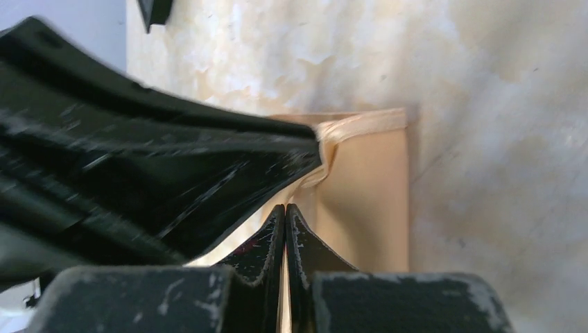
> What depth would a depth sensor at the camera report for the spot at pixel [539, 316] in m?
0.091 m
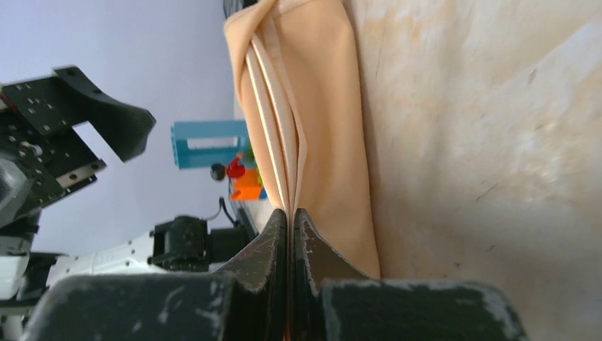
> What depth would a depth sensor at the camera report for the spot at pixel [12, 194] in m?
0.183 m
